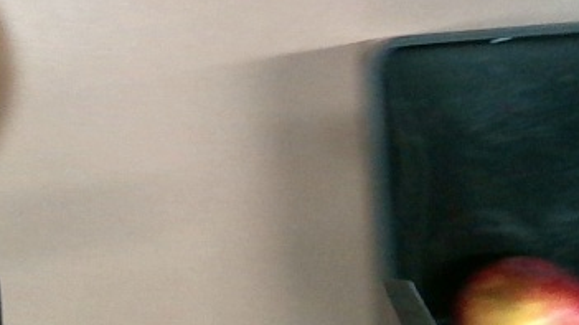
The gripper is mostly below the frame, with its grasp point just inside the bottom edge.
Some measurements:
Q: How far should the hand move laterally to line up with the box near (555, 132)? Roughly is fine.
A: right 7 inches
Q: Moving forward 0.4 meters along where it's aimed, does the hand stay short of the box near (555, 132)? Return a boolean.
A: false
